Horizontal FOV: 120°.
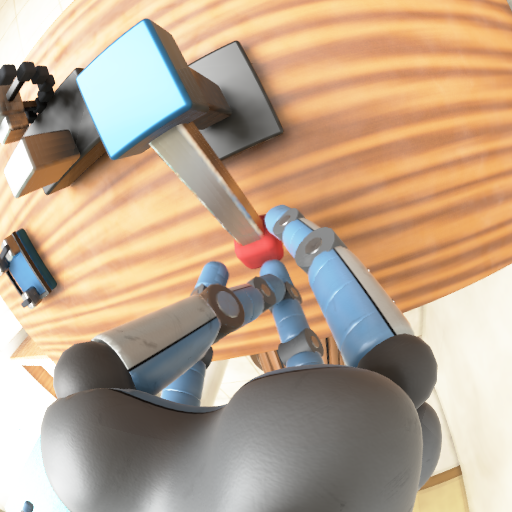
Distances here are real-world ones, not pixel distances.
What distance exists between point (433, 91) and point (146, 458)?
1.111 feet

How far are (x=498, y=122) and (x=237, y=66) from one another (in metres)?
0.327

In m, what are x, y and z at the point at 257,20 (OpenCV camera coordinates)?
(0.002, -0.239, 0.167)

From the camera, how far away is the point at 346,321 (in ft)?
0.215

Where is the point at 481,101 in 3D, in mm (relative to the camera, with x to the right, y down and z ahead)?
(273, -187, 162)

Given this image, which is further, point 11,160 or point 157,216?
point 157,216

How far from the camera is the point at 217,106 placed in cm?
15.6

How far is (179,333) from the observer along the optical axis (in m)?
0.070

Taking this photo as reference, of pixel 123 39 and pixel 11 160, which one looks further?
pixel 11 160

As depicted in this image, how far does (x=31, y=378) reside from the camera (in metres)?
1.925

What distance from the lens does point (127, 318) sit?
1.270 ft

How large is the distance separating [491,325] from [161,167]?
40.37 inches

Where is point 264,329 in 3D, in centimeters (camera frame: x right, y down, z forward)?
(1.3, 11.0, 35.7)

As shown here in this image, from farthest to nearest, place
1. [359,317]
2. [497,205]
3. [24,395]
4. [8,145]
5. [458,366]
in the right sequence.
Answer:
[24,395]
[458,366]
[8,145]
[497,205]
[359,317]

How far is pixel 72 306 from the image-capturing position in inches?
15.81

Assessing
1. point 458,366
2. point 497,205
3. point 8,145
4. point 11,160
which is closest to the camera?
point 11,160

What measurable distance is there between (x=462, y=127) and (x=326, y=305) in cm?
29.5

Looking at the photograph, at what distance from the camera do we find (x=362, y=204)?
0.252 metres

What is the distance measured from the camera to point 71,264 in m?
0.346

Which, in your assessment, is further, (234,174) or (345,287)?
(234,174)

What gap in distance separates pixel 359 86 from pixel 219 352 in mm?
429

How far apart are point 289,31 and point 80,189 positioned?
12.93 inches

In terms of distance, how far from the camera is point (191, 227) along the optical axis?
289 millimetres
